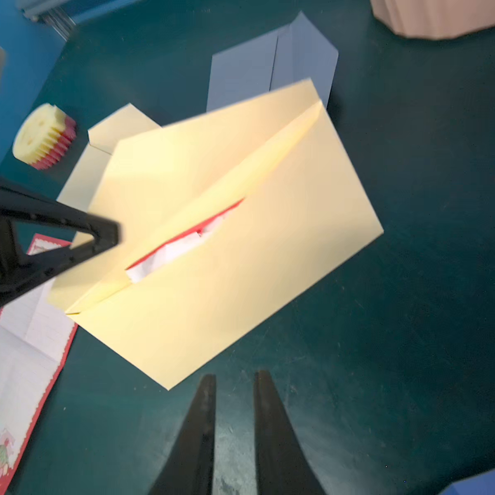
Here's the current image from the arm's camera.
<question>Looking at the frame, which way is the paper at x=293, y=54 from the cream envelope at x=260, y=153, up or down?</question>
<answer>Up.</answer>
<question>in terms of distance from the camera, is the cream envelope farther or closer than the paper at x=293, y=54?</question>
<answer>Closer.</answer>
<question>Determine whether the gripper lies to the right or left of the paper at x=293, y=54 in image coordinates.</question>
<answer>Left.</answer>
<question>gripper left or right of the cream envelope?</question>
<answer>Left.</answer>
